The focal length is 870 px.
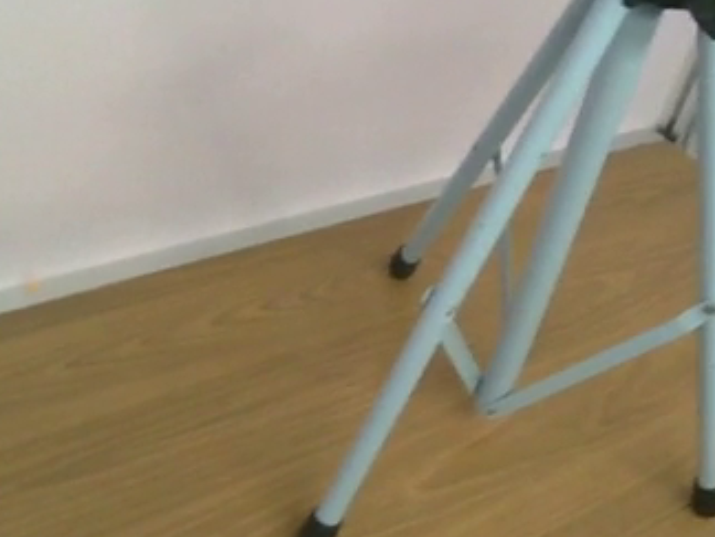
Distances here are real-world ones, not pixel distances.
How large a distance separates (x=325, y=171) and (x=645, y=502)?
0.34 m

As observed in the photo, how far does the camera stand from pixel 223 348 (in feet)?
1.80

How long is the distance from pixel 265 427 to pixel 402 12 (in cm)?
30.4

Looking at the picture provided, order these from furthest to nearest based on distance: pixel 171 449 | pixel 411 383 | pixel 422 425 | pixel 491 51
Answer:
1. pixel 491 51
2. pixel 422 425
3. pixel 171 449
4. pixel 411 383

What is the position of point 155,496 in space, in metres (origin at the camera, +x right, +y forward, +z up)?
(-0.108, 0.460, -0.122)

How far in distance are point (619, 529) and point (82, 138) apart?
0.40 metres

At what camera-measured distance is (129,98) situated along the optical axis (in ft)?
1.77

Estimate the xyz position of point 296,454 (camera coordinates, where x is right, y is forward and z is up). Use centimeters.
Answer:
(-3.5, 49.4, -10.7)

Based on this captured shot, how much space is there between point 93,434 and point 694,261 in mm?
481

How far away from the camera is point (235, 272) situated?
1.980 feet

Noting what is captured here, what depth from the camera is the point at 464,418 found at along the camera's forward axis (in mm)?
531

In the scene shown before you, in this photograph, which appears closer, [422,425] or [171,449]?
[171,449]

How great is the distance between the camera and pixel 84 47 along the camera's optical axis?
507 mm

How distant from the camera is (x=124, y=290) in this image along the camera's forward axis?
1.888 feet

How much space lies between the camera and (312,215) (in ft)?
2.22

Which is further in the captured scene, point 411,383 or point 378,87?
point 378,87

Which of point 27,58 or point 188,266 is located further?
point 188,266

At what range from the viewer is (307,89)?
0.61m

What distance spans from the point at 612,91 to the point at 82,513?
331 mm

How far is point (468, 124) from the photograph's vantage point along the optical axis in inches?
28.50

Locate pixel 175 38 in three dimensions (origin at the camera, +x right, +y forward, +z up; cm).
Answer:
(-10.7, 53.4, 13.5)

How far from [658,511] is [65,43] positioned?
1.420ft

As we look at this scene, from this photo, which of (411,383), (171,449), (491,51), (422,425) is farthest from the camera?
(491,51)
